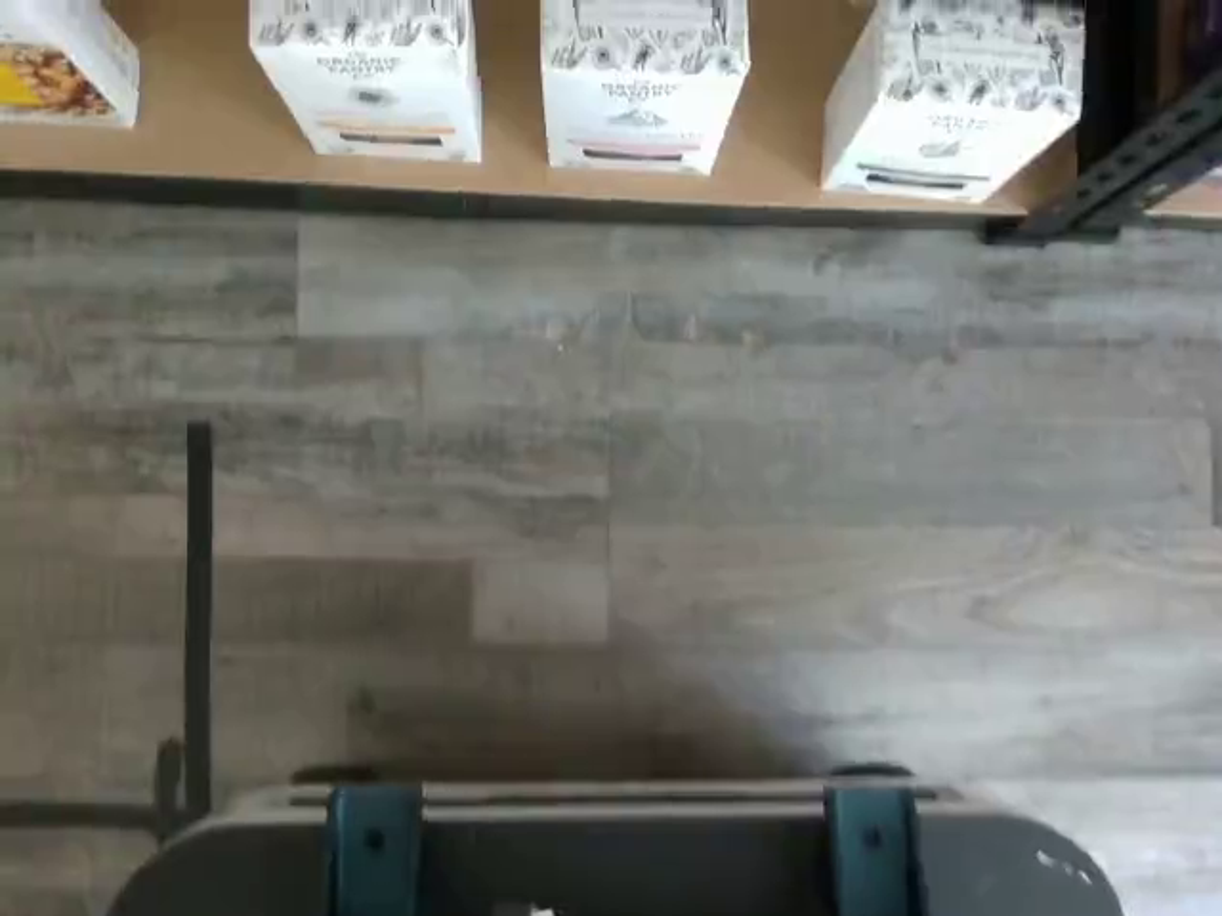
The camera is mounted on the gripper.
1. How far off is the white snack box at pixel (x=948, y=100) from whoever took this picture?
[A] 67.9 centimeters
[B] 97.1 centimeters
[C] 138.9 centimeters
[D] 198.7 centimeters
A
